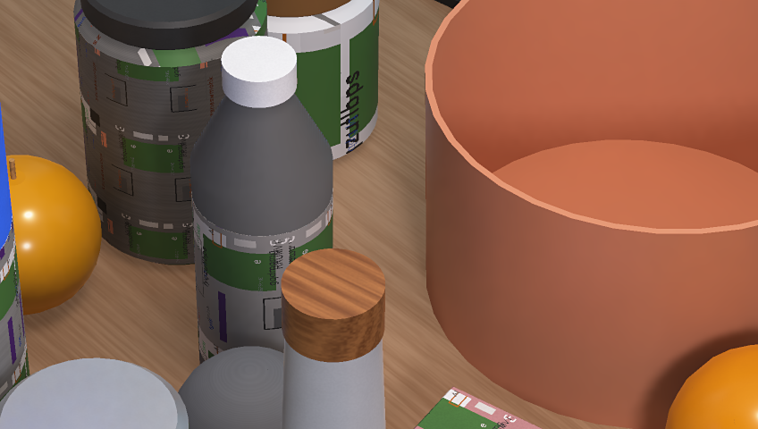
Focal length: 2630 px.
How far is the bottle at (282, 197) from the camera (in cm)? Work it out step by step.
Real size ≈ 5.8 cm
Opposite edges: (191, 201), (332, 196)
Size in pixels = √((332 - 191)² + (201 - 196)²) = 141 px
Distance = focal length × real size / size in pixels = 2630 × 5.8 / 141 = 108.2 cm
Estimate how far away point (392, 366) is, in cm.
115.6
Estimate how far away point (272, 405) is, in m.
1.05
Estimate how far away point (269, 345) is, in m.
1.11
